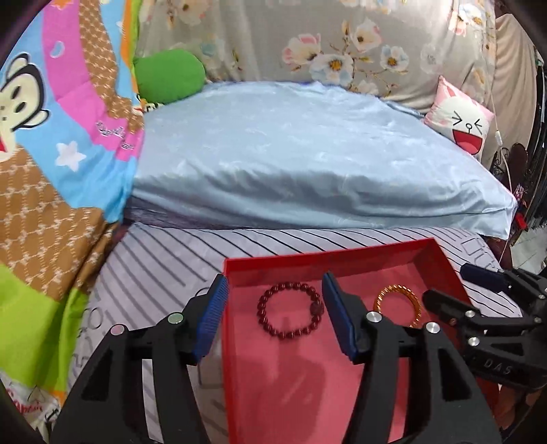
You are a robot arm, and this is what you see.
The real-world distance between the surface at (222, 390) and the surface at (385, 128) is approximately 28 inches.
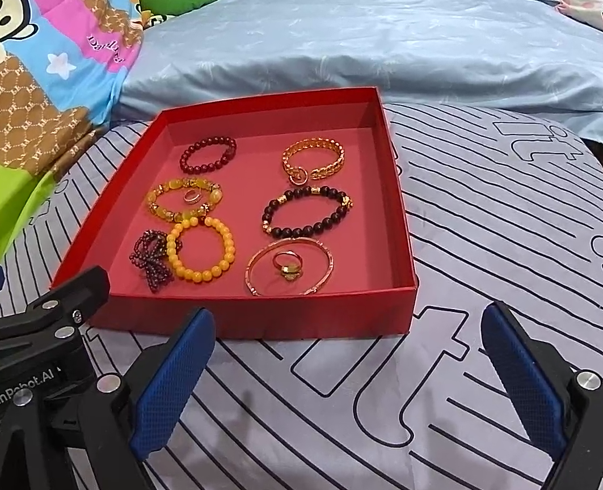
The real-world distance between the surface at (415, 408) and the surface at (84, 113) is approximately 22 inches.
